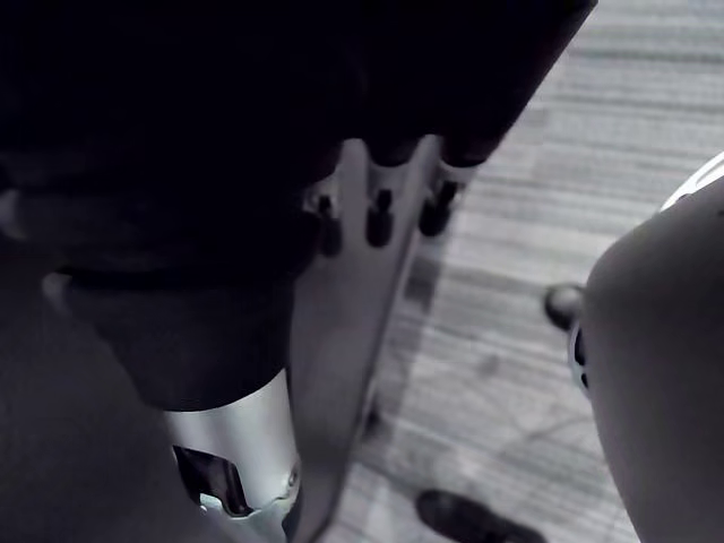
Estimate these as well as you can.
1. i need the depth for pixel <407, 146>
I need it in m.
Estimated at 0.102 m.
2. distance camera the grey plank floor @ <635, 101>
I need it in m.
Roughly 0.528 m.
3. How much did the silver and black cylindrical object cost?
The photo can't tell us what it cost.
4. Depth reading at pixel <491, 402>? I need it in m.
Roughly 0.561 m from the viewpoint.
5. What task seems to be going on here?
It's unclear; no definite task is visible.
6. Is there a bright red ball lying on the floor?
No, there isn't.
